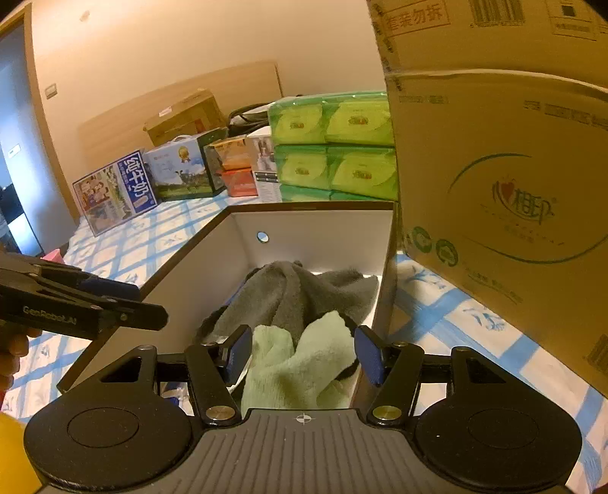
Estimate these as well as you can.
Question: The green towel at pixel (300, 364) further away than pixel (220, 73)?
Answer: No

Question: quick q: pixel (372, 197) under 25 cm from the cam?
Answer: No

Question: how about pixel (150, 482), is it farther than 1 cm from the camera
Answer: Yes

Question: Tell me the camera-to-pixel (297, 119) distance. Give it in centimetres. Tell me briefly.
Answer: I'd estimate 46.2 cm.

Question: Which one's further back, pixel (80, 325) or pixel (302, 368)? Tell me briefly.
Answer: My answer is pixel (302, 368).

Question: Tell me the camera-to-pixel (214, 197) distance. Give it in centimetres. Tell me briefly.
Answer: Maybe 85.4 cm.

